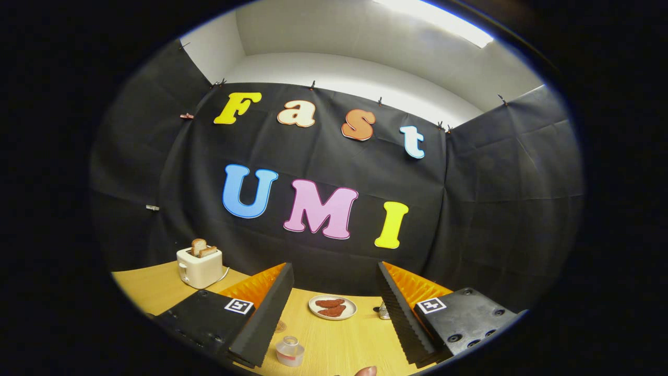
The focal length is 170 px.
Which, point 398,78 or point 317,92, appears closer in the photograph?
point 317,92

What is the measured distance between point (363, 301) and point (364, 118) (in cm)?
118.4

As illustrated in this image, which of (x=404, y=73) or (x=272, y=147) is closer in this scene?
(x=272, y=147)

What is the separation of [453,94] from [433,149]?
126.1 cm

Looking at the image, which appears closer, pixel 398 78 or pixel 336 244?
pixel 336 244

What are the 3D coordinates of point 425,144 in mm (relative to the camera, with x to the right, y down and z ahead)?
(579, -384, 1002)

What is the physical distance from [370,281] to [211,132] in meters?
1.444

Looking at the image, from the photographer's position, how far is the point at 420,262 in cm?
86.1

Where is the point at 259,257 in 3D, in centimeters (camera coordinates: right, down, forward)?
(-41.1, 37.1, 76.6)

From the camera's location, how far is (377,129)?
0.965 m

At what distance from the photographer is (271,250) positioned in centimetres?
78.0

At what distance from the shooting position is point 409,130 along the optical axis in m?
1.008

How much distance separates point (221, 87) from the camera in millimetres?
880

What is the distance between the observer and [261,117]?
882 millimetres

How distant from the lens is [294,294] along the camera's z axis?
63.8 cm

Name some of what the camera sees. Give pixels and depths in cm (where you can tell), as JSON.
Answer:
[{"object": "cream toaster", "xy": [199, 267]}, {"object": "wooden table", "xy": [338, 344]}, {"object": "white plate", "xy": [332, 307], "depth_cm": 55.5}, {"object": "round brownish coaster", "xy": [281, 326]}]

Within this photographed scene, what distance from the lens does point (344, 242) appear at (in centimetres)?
83.2

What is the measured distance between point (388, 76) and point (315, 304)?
6.551 feet
